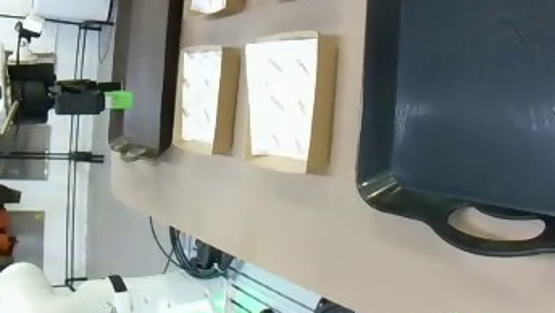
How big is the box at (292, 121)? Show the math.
Actual span ≈ 14.8 cm
Endpoints: (292, 34), (292, 171)
Apparent span = 171 - 34 = 137 px
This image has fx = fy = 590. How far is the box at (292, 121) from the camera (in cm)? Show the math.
Distance from the camera = focal length * actual span / apparent span = 590 * 14.8 / 137 = 63.7 cm
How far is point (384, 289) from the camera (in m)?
0.524
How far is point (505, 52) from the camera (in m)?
0.409
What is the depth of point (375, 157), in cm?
51.1
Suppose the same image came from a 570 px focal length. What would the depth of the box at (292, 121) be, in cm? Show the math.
Distance from the camera = focal length * actual span / apparent span = 570 * 14.8 / 137 = 61.6 cm
